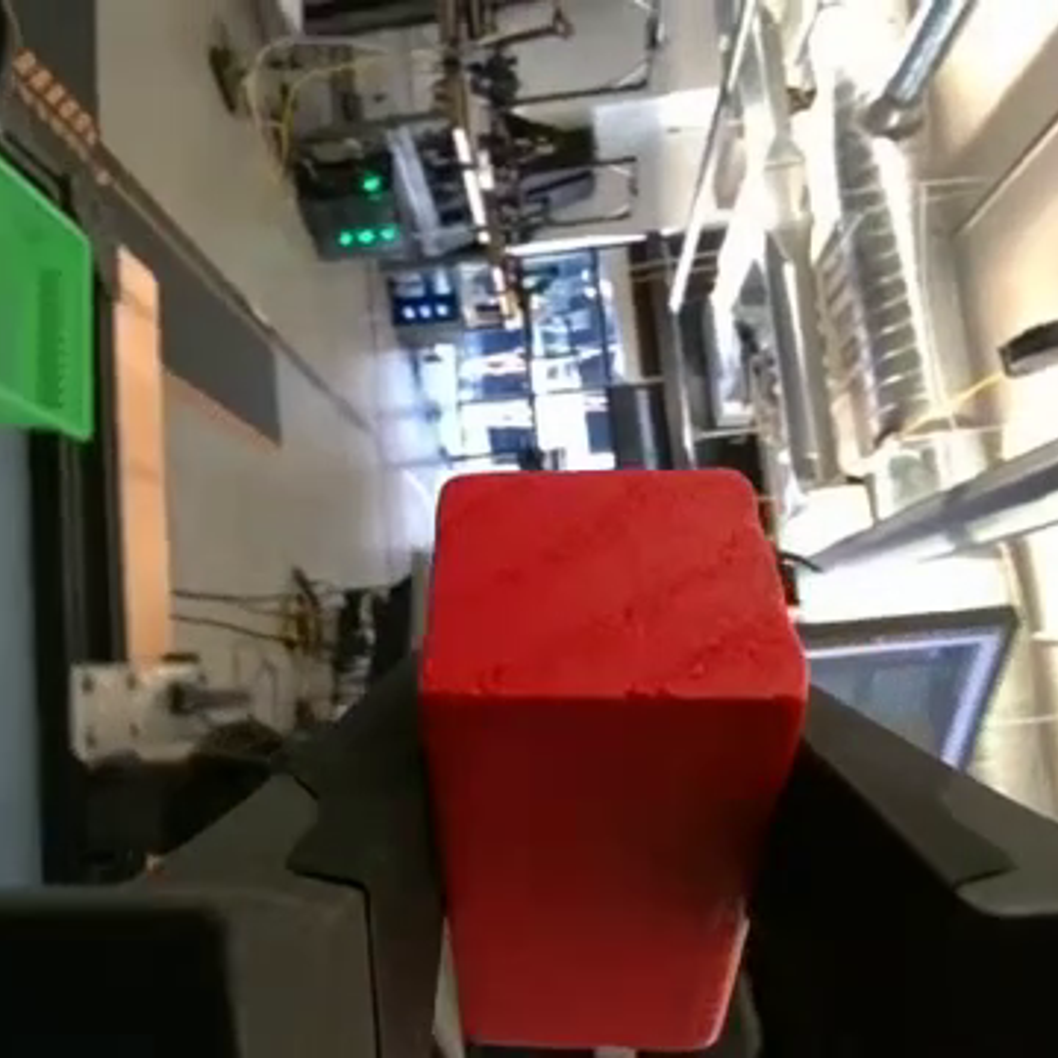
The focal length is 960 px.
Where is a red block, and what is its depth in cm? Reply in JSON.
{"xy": [615, 674], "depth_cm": 7.7}
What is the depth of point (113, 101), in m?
2.641
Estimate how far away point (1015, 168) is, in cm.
353.1
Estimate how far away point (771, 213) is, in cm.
490.6
